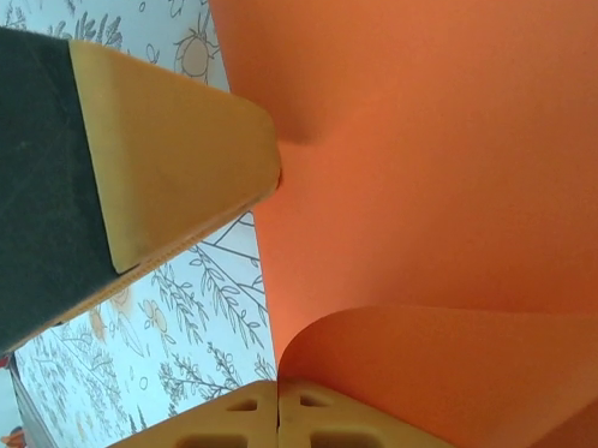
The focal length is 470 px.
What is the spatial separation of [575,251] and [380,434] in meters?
0.038

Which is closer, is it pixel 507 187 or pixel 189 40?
pixel 507 187

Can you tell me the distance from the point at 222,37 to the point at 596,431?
10.5cm

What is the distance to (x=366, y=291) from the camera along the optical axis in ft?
0.308

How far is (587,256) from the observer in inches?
2.56

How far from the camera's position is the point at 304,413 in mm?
76

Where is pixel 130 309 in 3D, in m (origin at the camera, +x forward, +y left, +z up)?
(0.204, 0.074, -0.038)

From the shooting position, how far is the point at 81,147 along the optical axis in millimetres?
68

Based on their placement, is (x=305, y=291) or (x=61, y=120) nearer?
(x=61, y=120)

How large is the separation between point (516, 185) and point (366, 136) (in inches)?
1.09

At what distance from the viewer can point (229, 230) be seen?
0.131m

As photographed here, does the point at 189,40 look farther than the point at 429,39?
Yes

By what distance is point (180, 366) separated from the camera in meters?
0.176

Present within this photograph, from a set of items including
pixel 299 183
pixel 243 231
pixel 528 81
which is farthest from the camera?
pixel 243 231

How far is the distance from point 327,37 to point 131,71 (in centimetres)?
3.7

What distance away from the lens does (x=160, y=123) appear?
0.074 m

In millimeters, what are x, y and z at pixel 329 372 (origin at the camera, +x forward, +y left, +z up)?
(94, -6, -29)

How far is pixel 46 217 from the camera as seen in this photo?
0.220ft

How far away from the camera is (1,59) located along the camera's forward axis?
0.066 meters

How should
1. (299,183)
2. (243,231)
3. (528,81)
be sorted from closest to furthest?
(528,81) → (299,183) → (243,231)

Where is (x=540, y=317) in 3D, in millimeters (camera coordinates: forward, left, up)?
(70, -35, -14)

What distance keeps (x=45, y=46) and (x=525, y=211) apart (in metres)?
0.074

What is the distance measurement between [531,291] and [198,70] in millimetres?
96
